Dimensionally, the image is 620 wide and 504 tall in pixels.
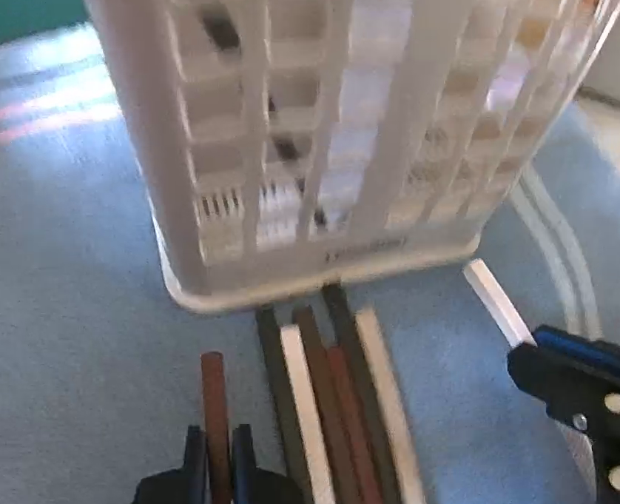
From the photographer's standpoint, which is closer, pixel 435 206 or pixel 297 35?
pixel 297 35

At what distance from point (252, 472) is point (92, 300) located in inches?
3.56

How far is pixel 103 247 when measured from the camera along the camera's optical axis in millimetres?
159

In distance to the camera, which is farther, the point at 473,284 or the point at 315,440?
the point at 473,284

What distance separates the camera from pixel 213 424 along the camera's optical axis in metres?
0.117

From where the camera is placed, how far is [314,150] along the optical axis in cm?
11.1

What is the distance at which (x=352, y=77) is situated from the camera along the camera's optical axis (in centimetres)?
9.5

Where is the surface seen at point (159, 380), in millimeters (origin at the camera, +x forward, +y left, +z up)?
(135, 48, -41)

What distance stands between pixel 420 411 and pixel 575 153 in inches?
7.31

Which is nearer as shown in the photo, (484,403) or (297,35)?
(297,35)

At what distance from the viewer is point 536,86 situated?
0.113 metres

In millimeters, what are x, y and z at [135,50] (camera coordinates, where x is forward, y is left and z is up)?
(73, 29, 38)

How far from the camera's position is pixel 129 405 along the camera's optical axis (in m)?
0.128

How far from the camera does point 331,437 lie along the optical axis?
0.441 feet

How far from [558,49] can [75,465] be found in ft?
0.606

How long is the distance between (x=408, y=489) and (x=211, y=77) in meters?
0.127

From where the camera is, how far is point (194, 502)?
3.10 inches

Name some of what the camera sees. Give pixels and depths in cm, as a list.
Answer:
- reddish-brown chopstick (214, 389): 12.7 cm
- white slotted utensil basket (339, 71): 9.2 cm
